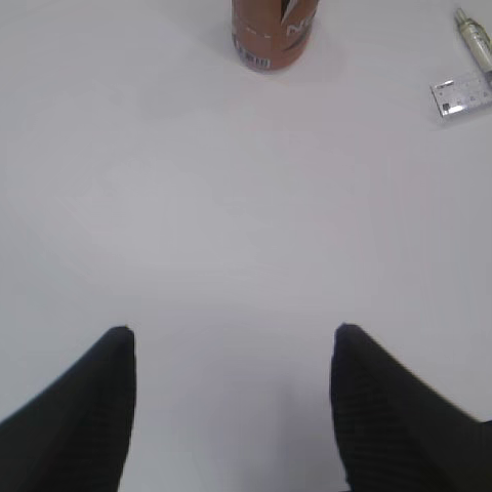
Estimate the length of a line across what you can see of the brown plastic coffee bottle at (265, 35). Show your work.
Physical size ≈ 5.2 cm
Endpoints: (233, 35), (309, 35)
Size in pixels = 309 - 233 = 76 px
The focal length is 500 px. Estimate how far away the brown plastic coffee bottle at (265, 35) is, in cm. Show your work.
Depth = focal length × physical size / size in pixels = 500 × 5.2 / 76 = 34.2 cm
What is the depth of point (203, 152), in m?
0.377
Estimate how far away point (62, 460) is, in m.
0.072
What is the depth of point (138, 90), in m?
0.385
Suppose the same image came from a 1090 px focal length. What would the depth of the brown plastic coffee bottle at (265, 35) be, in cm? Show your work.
Depth = focal length × physical size / size in pixels = 1090 × 5.2 / 76 = 74.6 cm
